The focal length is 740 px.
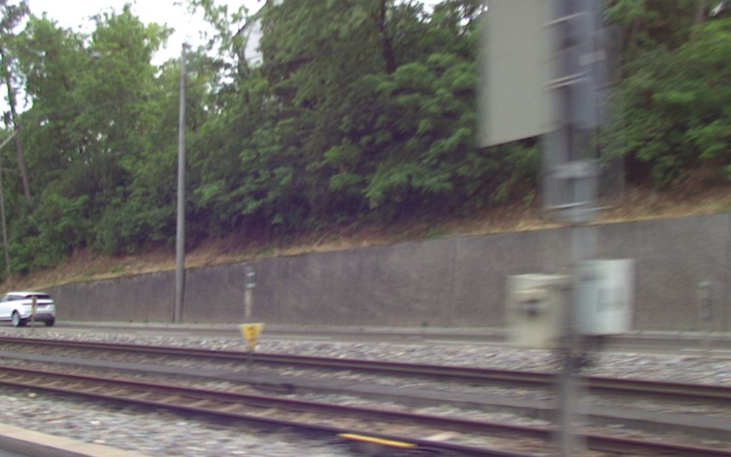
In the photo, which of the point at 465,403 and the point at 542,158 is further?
the point at 542,158

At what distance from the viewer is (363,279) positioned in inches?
1021

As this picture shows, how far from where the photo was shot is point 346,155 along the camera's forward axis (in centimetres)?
2728

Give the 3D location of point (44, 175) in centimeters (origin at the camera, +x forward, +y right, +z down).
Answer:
(4599, -2101, -356)

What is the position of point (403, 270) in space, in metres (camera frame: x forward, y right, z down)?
(25.22, 1.21, 1.37)

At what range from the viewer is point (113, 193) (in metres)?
38.1

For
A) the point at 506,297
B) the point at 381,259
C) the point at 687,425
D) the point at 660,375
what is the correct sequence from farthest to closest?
the point at 381,259 > the point at 506,297 > the point at 660,375 > the point at 687,425

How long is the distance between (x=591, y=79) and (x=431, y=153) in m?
20.0

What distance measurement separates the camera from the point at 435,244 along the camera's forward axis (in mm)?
24627

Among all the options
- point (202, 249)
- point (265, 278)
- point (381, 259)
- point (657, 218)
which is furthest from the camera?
point (202, 249)

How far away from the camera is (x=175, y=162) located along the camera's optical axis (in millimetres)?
33832

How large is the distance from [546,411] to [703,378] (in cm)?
325

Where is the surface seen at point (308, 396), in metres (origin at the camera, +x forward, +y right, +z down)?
(10.65, -0.84, 2.39)

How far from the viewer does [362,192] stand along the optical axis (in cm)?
2854

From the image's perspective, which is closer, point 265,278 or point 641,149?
point 641,149

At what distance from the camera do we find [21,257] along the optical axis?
4317 centimetres

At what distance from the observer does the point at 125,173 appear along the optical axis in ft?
125

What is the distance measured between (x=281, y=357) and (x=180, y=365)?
7.86 ft

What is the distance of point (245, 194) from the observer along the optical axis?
30320mm

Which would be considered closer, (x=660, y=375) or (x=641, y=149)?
(x=660, y=375)

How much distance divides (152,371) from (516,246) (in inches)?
528

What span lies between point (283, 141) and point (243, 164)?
4036mm

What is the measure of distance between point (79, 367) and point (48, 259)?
30.4 metres
